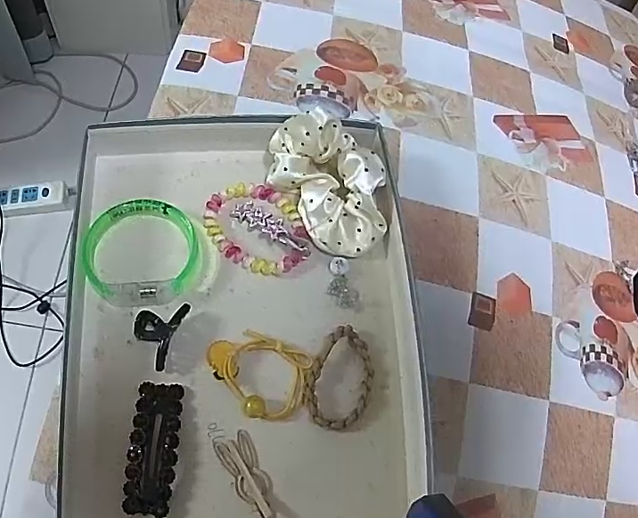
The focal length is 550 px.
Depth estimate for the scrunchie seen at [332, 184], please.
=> 37.2 centimeters.
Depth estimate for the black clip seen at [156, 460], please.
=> 28.9 centimeters.
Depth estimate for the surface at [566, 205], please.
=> 44.0 centimeters.
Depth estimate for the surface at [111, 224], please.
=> 35.6 centimeters.
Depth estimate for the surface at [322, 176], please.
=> 37.6 centimeters.
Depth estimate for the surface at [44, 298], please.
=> 89.8 centimeters.
